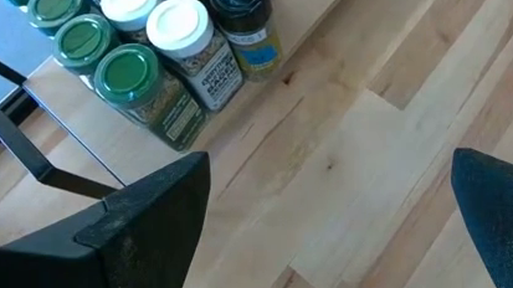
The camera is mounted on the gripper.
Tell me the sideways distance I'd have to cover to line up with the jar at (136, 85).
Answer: 11.1 centimetres left
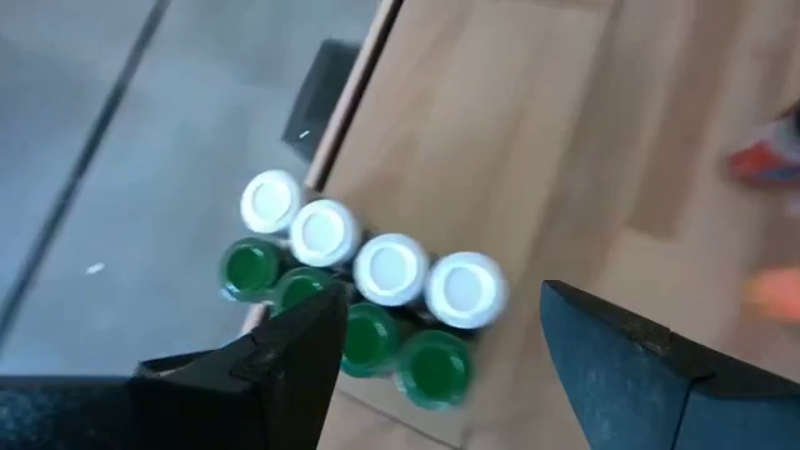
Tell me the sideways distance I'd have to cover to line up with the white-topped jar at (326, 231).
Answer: 5.9 centimetres left
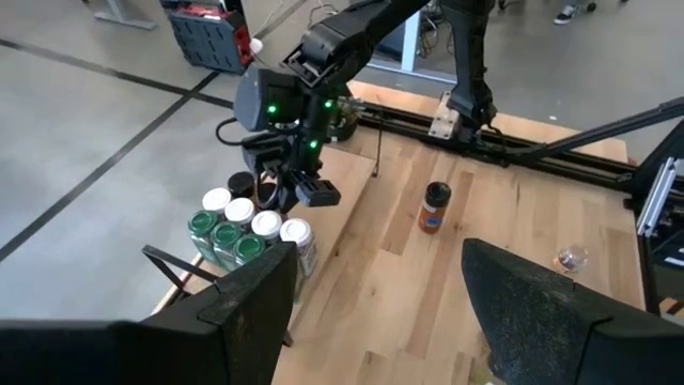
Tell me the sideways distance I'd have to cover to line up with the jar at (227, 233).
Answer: 18.4 centimetres left
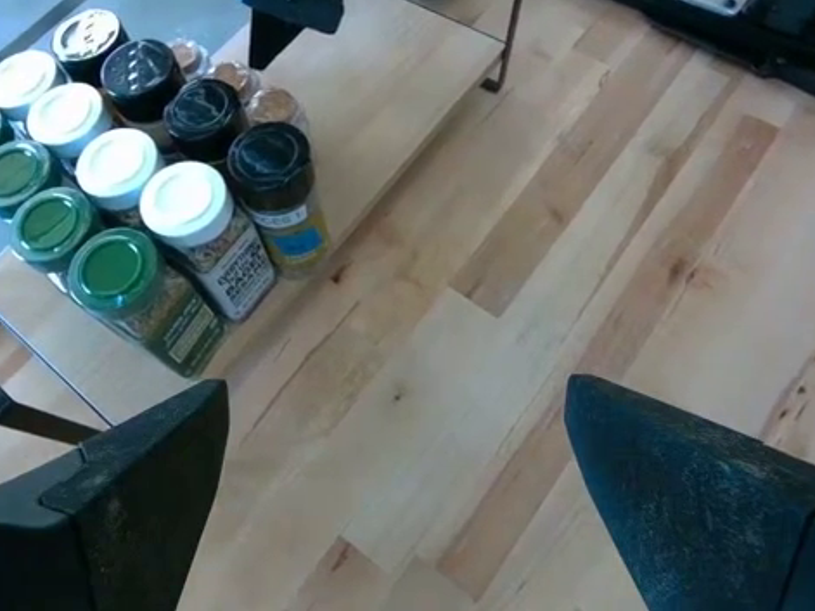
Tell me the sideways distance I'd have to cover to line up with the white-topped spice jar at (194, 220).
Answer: 8.2 centimetres left
